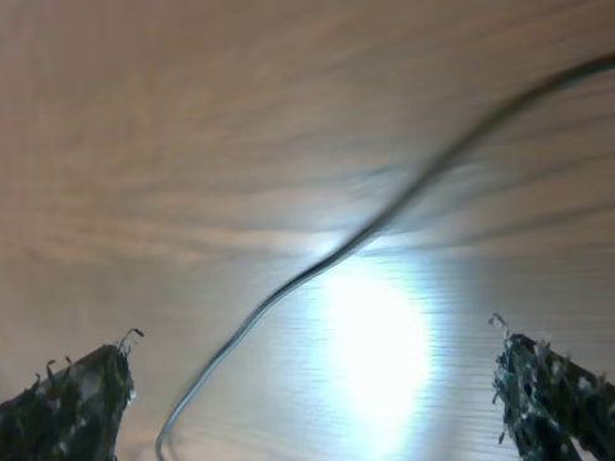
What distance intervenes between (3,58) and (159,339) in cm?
24.5

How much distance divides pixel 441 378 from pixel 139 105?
26.6cm

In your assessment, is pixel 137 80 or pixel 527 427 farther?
pixel 137 80

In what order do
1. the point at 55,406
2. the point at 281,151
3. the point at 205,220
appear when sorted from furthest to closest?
the point at 205,220 → the point at 281,151 → the point at 55,406

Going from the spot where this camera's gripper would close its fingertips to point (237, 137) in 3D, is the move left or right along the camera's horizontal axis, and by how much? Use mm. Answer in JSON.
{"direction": "left", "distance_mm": 42}

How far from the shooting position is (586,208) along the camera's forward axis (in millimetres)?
205

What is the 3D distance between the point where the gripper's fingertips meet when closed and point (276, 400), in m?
0.248

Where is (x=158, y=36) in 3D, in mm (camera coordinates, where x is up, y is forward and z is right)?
(119, 252, -92)

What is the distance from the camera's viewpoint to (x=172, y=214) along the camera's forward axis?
0.967 feet

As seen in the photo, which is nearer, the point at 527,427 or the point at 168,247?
the point at 527,427

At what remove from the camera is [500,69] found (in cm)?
19.8

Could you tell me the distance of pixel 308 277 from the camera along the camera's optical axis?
27.4 cm

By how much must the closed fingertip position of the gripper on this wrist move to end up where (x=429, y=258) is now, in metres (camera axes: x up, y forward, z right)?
(0.019, 0.146, 0.072)

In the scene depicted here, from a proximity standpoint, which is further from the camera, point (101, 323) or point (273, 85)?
point (101, 323)

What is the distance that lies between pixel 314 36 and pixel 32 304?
36.0 centimetres

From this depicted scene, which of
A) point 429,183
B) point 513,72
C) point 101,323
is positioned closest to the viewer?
point 513,72

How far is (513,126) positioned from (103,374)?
202 millimetres

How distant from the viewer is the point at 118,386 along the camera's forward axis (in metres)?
0.095

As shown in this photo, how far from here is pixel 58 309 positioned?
0.379 metres

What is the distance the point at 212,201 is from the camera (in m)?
0.279

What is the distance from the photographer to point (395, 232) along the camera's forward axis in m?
0.243

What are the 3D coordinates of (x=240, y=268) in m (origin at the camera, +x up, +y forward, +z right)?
(-0.026, 0.290, -0.047)

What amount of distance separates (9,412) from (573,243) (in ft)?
0.775

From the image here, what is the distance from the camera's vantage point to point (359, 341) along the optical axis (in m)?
0.277

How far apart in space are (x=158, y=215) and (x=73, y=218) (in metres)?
0.086

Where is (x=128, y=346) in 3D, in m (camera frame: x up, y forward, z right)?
(-0.102, 0.362, -0.157)

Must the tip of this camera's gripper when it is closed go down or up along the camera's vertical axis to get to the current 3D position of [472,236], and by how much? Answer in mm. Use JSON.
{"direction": "up", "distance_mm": 31}
